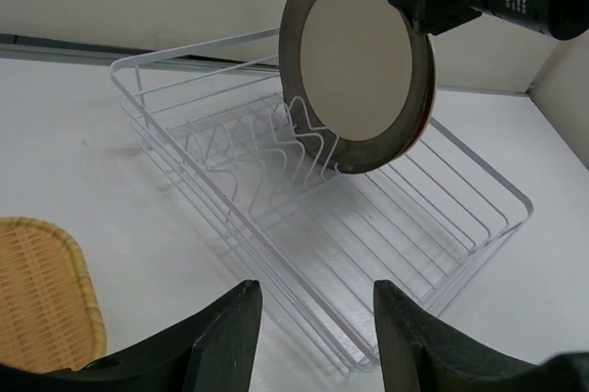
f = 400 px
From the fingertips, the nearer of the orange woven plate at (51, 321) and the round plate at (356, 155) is the orange woven plate.
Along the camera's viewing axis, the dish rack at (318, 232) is 50.6 centimeters out.
